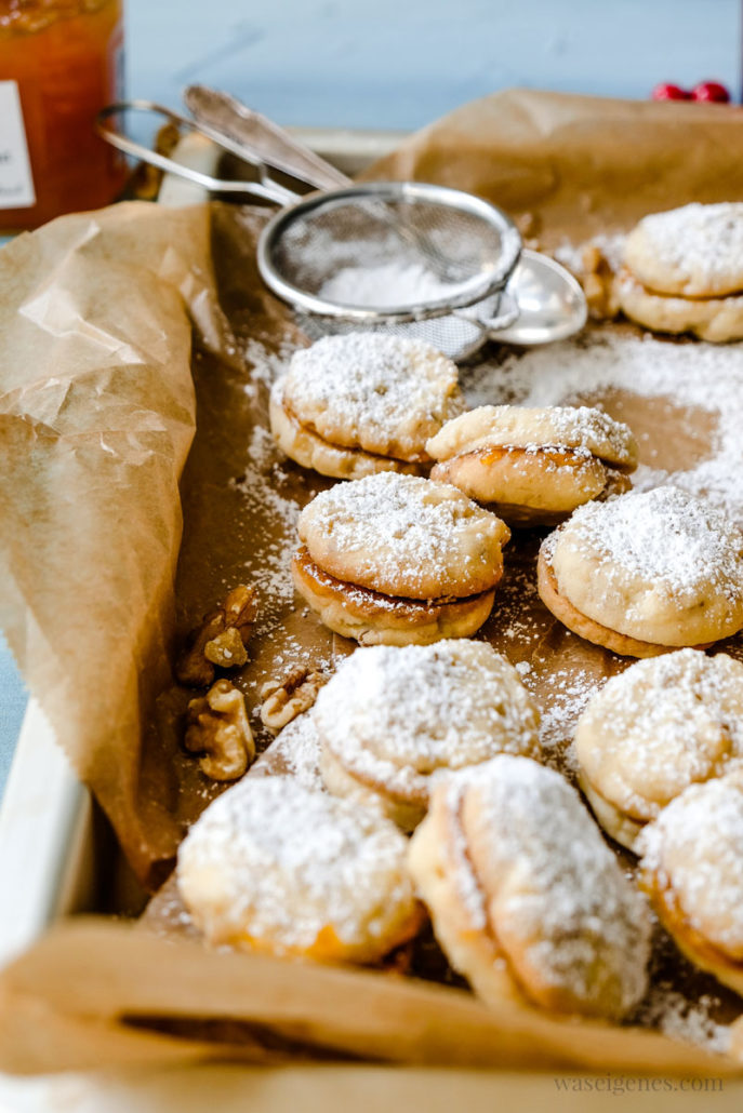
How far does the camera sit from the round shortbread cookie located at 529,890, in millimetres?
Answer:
270mm.
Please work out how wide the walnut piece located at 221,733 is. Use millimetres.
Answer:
13mm.
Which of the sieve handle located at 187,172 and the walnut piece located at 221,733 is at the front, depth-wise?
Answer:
The walnut piece.
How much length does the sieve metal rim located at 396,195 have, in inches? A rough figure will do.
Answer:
3in.
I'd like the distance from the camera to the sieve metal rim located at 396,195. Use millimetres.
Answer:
465mm.
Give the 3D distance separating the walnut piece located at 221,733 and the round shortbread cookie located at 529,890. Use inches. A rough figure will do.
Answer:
3in.
